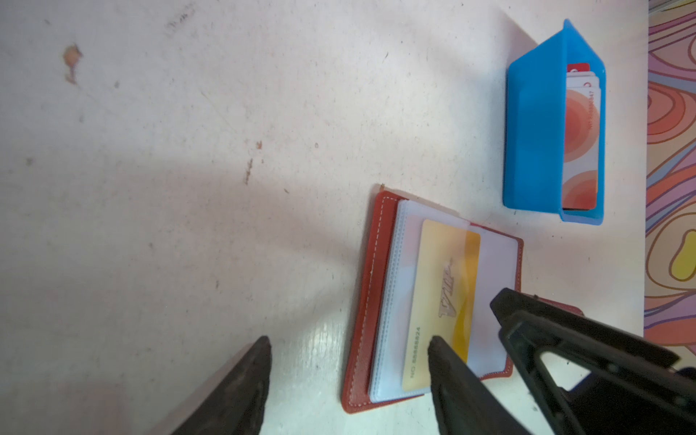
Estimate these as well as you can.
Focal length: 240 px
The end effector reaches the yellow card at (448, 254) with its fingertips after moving 5.9 centimeters to the right, 0.3 centimeters up and 5.7 centimeters forward.
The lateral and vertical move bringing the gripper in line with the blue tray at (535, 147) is 13.6 centimeters to the right and 4.9 centimeters up.
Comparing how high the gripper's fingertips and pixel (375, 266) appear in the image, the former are lower.
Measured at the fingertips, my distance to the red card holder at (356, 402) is 4.4 centimeters.
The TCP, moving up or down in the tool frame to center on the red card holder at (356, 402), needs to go 4.3 centimeters down.
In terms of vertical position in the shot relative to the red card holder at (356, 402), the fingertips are further up.
